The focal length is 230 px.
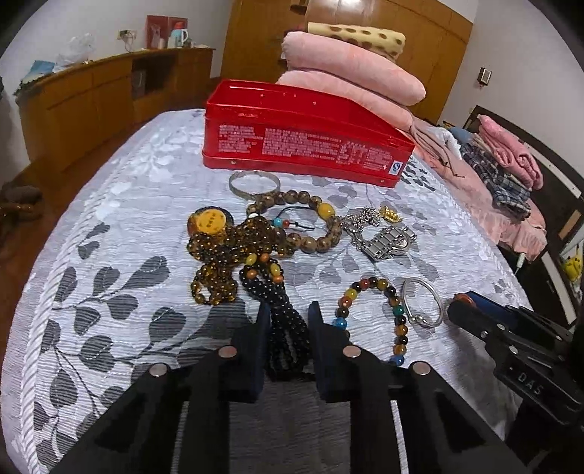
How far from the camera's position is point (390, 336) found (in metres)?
0.128

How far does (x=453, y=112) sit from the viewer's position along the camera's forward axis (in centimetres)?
225.8

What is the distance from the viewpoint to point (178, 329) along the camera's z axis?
0.104 metres

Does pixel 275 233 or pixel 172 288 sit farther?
pixel 275 233

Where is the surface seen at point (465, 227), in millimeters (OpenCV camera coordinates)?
(256, -17, 268)

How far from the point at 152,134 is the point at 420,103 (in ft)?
11.814

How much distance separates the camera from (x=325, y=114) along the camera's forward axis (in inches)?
15.91

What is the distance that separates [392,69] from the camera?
2.334 ft

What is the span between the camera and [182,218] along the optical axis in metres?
0.162

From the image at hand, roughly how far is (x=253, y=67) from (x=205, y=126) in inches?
151.75

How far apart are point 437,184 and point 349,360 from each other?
1.311 ft

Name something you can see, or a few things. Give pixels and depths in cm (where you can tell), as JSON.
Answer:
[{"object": "wooden sideboard", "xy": [93, 98]}, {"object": "brown bead bracelet", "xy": [307, 222]}, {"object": "black bead necklace", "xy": [277, 305]}, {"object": "grey leaf-patterned bedspread", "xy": [138, 226], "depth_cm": 14.6}, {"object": "open red tin", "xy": [303, 143], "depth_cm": 21.7}]

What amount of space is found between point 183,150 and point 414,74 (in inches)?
139.38

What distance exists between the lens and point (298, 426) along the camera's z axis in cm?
8.2

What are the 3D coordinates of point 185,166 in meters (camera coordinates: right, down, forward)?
(-0.110, -0.075, 0.214)

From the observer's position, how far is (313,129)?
0.207m

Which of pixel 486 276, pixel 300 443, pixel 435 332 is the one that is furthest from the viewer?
pixel 486 276

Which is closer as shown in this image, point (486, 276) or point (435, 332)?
point (435, 332)
